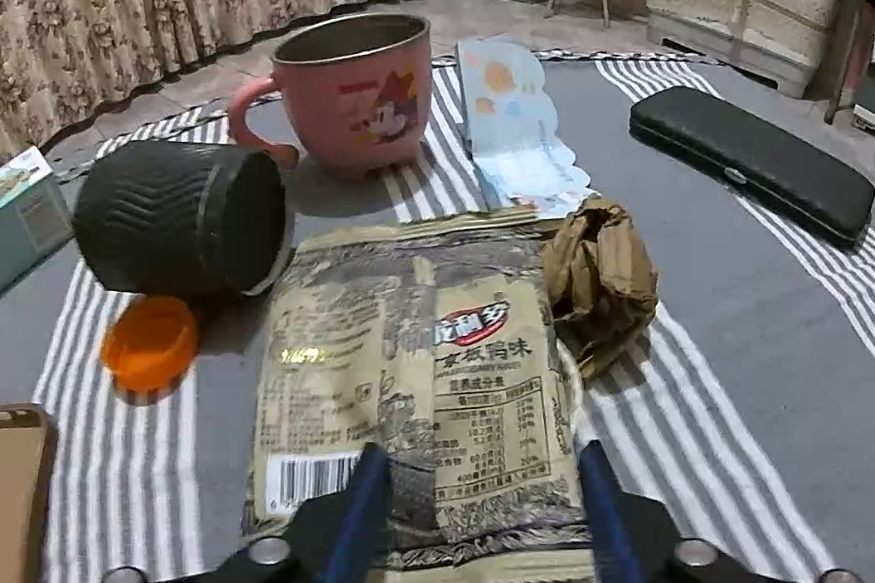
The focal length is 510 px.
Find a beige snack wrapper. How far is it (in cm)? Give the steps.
Position in the image: (415, 383)
Endpoints: (255, 415), (581, 394)
Size in the image = sqrt((581 - 255)^2 + (415 - 394)^2) = 327 px
True size: about 9.4 cm
Depth = focal length * true size / size in the image = 510 * 9.4 / 327 = 14.7 cm
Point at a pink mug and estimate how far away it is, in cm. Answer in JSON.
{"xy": [357, 93], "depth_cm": 20.2}
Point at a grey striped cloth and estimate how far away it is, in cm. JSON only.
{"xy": [772, 383], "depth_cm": 16.5}
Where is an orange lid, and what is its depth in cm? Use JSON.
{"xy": [150, 342], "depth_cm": 16.7}
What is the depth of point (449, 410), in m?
0.128
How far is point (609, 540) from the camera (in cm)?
8.3
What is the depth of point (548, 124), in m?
0.266
